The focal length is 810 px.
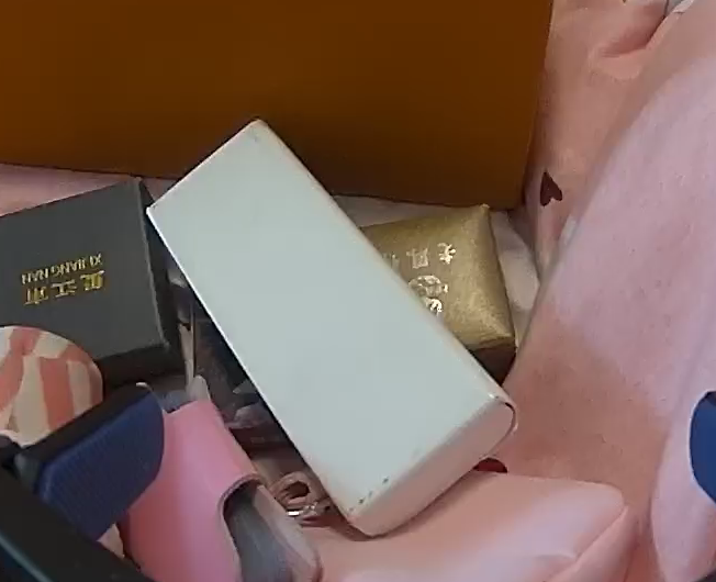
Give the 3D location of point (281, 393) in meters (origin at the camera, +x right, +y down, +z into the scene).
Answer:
(-0.024, 0.033, 0.261)

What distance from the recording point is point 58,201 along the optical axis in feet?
1.06

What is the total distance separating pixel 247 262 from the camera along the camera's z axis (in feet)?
0.94

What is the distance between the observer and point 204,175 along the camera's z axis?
0.31 meters

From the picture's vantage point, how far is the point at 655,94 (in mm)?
284

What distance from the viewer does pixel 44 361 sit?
9.90 inches

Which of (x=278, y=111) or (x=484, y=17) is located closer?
(x=484, y=17)

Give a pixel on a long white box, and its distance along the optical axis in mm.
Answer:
(324, 329), 265 mm

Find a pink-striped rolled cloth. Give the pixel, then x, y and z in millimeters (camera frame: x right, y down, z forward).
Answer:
(22, 379), at (-106, 30, 245)

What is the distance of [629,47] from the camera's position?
34.2 centimetres

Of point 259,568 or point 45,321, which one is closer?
point 259,568

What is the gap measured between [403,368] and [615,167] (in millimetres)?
107

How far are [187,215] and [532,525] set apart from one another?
6.65 inches

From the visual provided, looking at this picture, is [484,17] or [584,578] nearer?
[584,578]

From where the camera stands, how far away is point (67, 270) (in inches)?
12.20

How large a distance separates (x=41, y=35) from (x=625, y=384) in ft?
0.86

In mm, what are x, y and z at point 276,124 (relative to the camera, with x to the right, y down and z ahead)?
(-34, -68, 331)

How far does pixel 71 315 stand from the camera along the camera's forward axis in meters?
0.30

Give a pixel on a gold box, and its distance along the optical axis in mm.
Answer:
(450,286), 290 mm

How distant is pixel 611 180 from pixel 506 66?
0.06 metres

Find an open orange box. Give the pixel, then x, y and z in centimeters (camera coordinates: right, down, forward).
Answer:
(225, 55), at (-5.3, -9.1, 30.8)

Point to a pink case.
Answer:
(198,505)
